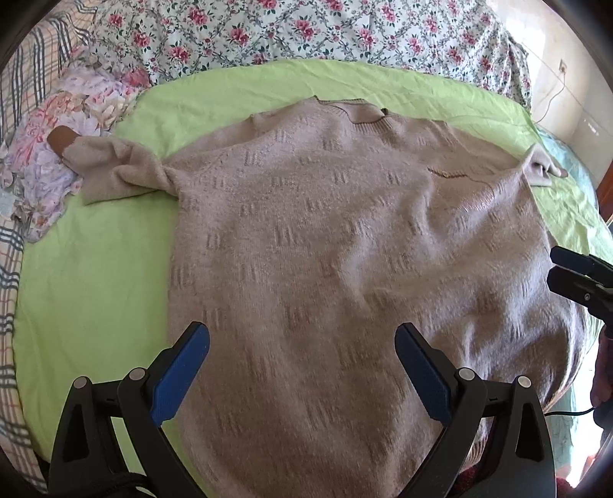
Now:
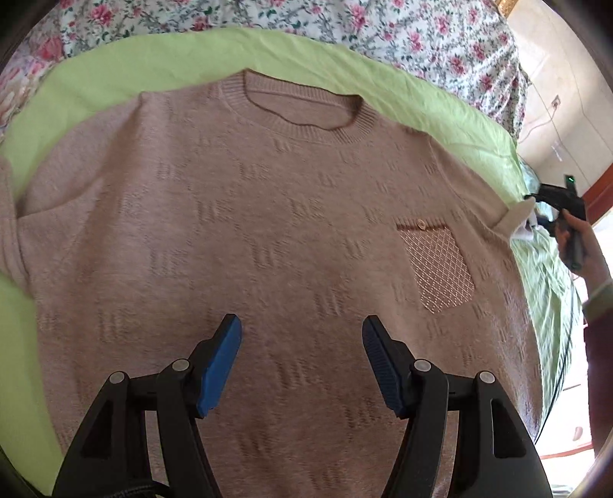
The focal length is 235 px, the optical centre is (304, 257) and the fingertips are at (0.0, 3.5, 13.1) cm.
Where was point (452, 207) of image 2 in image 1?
[470, 165]
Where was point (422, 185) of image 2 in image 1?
[444, 152]
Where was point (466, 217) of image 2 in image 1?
[483, 171]
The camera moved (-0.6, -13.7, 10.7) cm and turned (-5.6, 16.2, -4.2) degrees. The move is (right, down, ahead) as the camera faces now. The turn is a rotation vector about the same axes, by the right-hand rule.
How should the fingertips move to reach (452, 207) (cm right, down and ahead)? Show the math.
Match in image 1: (470, 165)
Lens distortion: too large to triangulate
Depth by eye ~ 25.9 cm
Right of the camera ~ 19.4 cm
Down from the camera ~ -6.5 cm
From the fingertips = (right, down, depth) - fingertips = (19.4, -6.5, 25.9) - (0.0, 3.5, 13.1) = (19.4, -10.0, 12.8) cm
If I closed now, would that point be between the fingertips? no
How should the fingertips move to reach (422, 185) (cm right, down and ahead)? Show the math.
Match in image 1: (444, 152)
Lens distortion: too large to triangulate
Depth by eye ~ 25.9 cm
Right of the camera ~ 14.8 cm
Down from the camera ~ -9.0 cm
From the fingertips = (right, down, depth) - fingertips = (14.8, -9.0, 25.9) - (0.0, 3.5, 13.1) = (14.8, -12.5, 12.8) cm
If I closed now, would that point be between the fingertips? no
